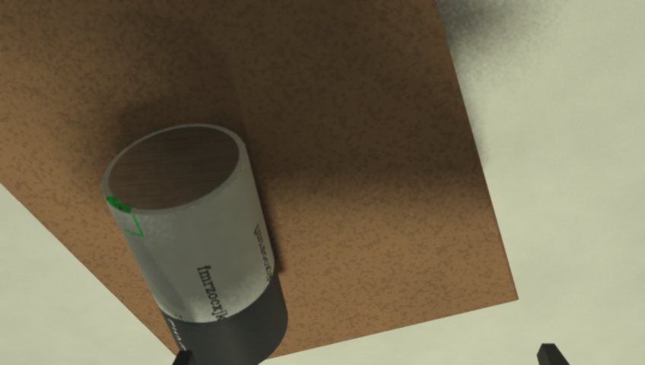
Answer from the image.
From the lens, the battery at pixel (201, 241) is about 0.121 m away.
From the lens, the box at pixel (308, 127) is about 0.140 m away.
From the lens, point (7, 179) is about 0.151 m away.
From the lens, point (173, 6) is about 0.120 m away.
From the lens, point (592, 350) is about 0.313 m away.
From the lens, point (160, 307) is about 0.142 m away.
